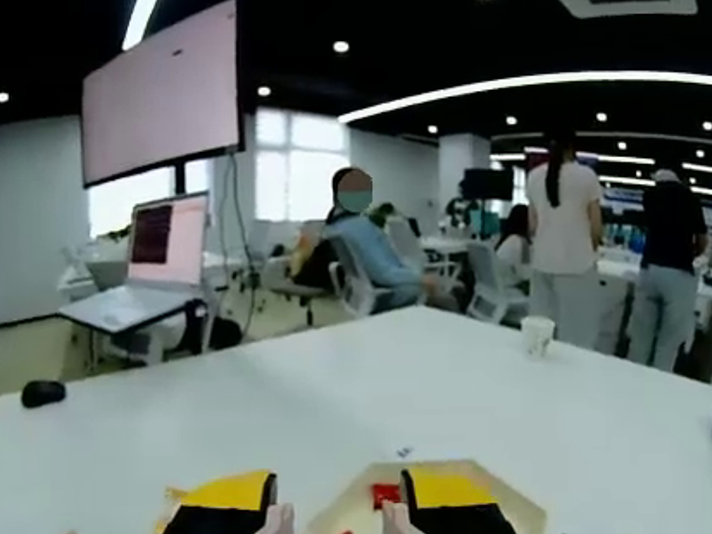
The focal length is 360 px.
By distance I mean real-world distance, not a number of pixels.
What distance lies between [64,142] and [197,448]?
185.66 inches

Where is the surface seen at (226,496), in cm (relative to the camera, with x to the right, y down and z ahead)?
(-3.4, 6.0, 7.8)

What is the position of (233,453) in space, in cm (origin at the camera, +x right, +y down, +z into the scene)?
(-15.2, 23.1, 39.3)

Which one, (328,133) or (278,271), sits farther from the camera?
(328,133)

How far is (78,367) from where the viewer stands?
213.6 centimetres

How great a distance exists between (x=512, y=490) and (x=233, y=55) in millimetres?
813

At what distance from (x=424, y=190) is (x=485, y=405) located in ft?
21.776

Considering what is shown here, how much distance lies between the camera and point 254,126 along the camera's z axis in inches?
189.61

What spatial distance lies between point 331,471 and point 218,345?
161.3 centimetres

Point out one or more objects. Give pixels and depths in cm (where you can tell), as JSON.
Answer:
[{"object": "yellow candy", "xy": [174, 495]}, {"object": "small paper cup", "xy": [537, 338], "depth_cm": 69.1}]

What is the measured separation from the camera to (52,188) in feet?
10.445

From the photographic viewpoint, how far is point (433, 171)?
694.9 cm

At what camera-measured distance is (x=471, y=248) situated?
2.218 m

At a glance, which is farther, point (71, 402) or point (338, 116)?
point (338, 116)

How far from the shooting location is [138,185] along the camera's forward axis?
153.85 inches

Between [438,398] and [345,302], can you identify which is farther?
[345,302]

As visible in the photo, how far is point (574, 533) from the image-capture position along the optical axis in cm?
24.3

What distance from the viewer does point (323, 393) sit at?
1.857 ft
